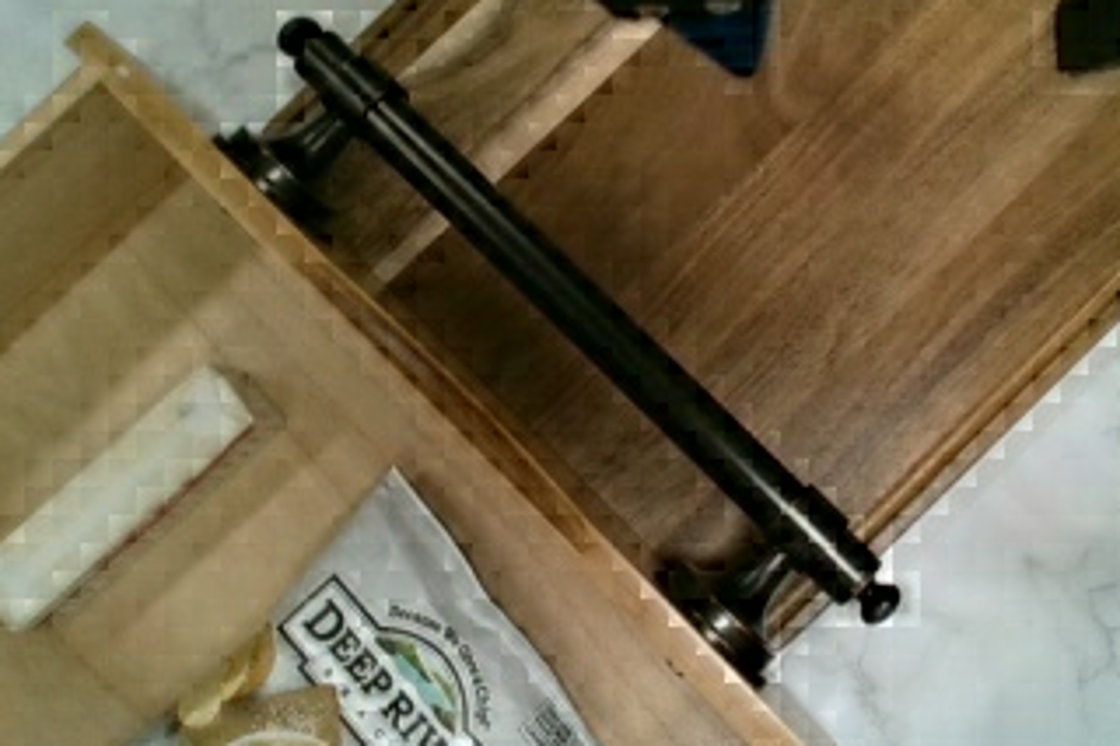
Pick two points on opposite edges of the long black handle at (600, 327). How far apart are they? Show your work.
Physical span ~ 30.0 cm
Opposite edges: (291, 23), (890, 612)
Apparent span = sqrt((890 - 291)**2 + (612 - 23)**2) = 840 px
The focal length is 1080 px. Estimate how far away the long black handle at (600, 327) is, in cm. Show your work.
Depth = focal length * physical span / apparent span = 1080 * 30.0 / 840 = 38.6 cm
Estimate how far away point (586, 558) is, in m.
0.340
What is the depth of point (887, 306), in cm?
44.8
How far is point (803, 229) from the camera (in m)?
0.454
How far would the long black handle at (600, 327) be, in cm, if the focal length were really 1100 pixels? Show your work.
Depth = focal length * physical span / apparent span = 1100 * 30.0 / 840 = 39.3 cm
